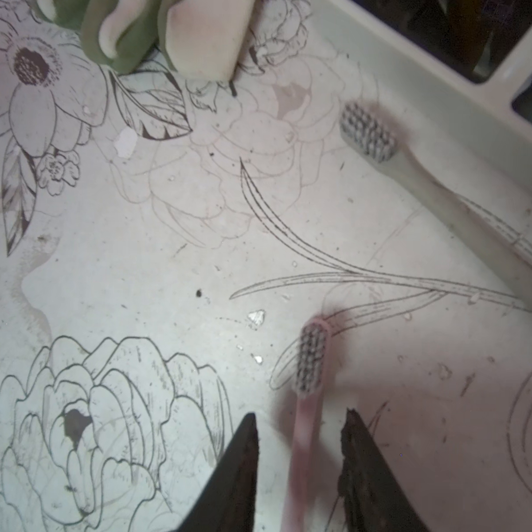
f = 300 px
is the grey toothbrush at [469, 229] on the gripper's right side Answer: yes
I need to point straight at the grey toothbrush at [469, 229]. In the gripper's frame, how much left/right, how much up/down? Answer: Move 51 mm to the right and 55 mm up.
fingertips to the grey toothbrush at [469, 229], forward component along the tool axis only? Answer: I'd say 24 mm.
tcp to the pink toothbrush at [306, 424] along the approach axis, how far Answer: Close to 5 mm.
